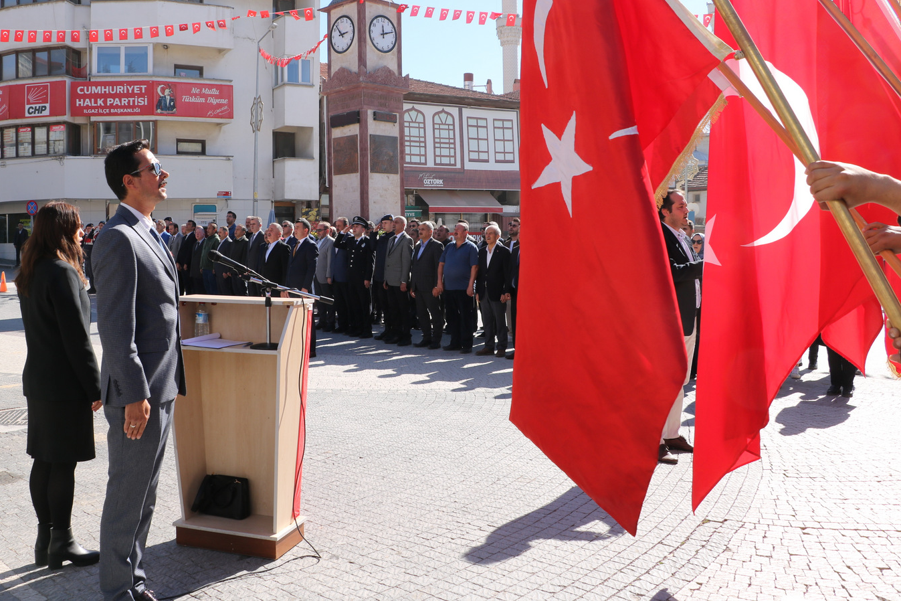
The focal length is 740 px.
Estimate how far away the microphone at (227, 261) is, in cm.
379.7
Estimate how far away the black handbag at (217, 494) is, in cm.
396.7
